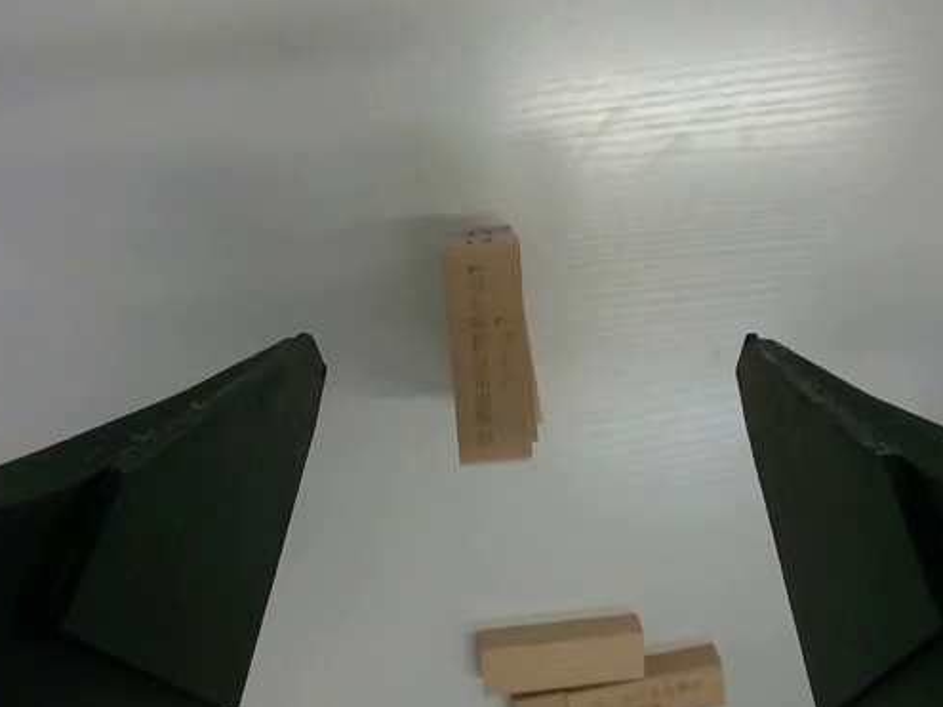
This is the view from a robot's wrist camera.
Q: Where does the block @ column 587, row 650 sit laterally compared with the fingertips? Report lengths in centimeters. Digits only. Use signs: + is left.
A: -1.9
